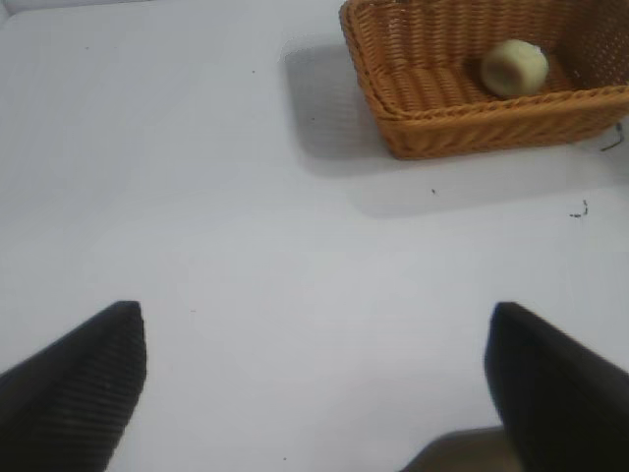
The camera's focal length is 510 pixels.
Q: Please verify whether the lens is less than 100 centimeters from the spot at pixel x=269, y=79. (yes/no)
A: yes
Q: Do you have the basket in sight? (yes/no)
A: yes
